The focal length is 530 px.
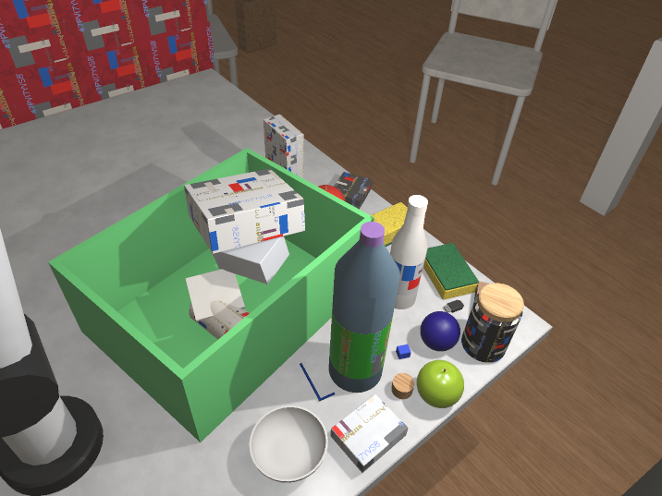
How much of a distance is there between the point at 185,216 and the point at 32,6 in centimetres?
69.4

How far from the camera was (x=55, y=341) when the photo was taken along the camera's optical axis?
2.919 ft

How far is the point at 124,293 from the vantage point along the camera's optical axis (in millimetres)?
925

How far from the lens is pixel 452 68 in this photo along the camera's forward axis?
2.104 metres

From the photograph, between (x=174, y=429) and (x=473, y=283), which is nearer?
(x=174, y=429)

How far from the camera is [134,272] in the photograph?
3.015 ft

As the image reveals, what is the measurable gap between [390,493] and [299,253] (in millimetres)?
741

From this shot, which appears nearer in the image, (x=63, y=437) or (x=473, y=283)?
(x=63, y=437)

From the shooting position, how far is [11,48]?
123.0 centimetres

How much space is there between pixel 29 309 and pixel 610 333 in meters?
1.694

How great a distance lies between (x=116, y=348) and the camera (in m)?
0.798

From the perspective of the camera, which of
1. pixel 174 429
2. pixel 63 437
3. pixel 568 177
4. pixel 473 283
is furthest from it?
pixel 568 177

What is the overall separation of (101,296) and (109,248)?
0.301 feet

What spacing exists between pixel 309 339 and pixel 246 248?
19.1 centimetres

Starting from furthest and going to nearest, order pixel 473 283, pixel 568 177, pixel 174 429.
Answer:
pixel 568 177
pixel 473 283
pixel 174 429

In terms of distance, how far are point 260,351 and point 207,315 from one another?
12.8 cm

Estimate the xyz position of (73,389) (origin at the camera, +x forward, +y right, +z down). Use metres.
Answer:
(0.829, -0.396, 0.217)

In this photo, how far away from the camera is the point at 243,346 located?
2.427 feet

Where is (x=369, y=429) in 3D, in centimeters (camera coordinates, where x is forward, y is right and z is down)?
(77.2, 5.6, 26.2)

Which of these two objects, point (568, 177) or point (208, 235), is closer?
point (208, 235)

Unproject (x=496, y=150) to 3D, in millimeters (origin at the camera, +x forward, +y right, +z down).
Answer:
(2522, 791, -470)

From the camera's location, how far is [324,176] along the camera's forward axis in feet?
4.043

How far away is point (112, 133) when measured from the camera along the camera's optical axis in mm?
1325
